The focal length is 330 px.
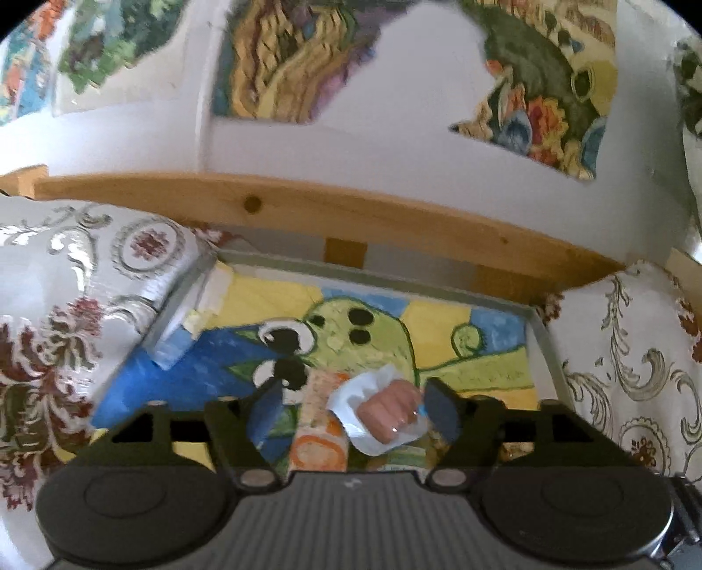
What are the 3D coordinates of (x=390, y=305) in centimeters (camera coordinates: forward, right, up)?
(32.0, 3.6, -0.1)

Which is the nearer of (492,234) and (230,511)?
(230,511)

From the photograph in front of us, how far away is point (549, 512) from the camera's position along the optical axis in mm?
42

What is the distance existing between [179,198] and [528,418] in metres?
0.365

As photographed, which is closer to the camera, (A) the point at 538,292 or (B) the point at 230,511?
(B) the point at 230,511

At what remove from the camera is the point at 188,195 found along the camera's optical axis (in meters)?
0.308

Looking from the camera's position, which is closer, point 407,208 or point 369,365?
point 369,365

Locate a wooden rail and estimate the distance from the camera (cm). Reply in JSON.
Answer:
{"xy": [351, 219], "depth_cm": 33.3}

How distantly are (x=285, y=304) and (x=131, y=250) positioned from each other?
0.511 feet

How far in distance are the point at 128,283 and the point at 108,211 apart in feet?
0.311

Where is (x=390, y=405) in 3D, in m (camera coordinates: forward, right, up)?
(0.210, 0.024, -0.068)

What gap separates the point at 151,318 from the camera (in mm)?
228

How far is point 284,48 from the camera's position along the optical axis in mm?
283

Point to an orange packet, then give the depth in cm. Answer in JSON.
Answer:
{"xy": [316, 438], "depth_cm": 18.8}

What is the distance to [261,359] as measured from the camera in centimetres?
26.2

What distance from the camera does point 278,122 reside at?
1.090ft

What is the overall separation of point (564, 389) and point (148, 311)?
14.33 inches

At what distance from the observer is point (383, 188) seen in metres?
0.378

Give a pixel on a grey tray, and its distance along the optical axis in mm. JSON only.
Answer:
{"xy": [542, 337], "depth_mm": 292}

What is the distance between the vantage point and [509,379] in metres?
0.280
